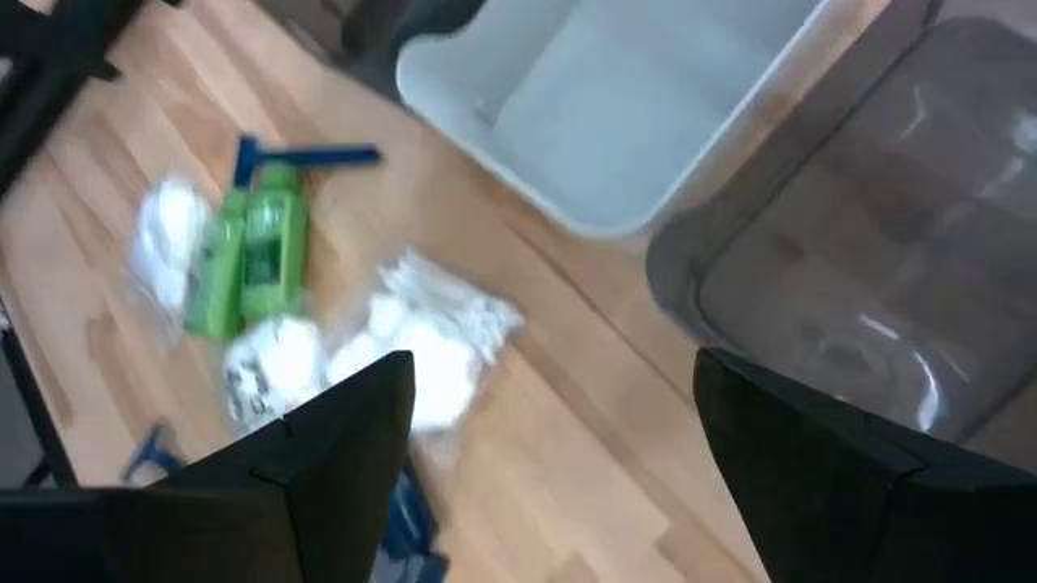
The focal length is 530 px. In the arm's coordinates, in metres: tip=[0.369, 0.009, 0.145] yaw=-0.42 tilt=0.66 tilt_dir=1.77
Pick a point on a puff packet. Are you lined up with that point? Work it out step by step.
Puff packet: pixel (430, 342)
Spot straight below the gripper: (676, 379)
Error right in the image ≈ -0.116 m
Error up in the image ≈ 0.018 m
Image right, in the arm's axes = (cos(yaw), sin(yaw)) = (cos(-0.42), sin(-0.42)) = (0.913, -0.408)
Image up, in the arm's axes = (-sin(yaw), cos(yaw)) = (0.408, 0.913)
Move = error right * image right + error up * image up = -0.116 * (0.913, -0.408) + 0.018 * (0.408, 0.913) = (-0.099, 0.064) m
New position = tip + move = (0.369, 0.009) + (-0.099, 0.064) = (0.270, 0.073) m
Distance to move = sqrt((-0.099)^2 + 0.064^2) = 0.118 m
Lined up (within 0.02 m)? 0.118 >= 0.02, so no
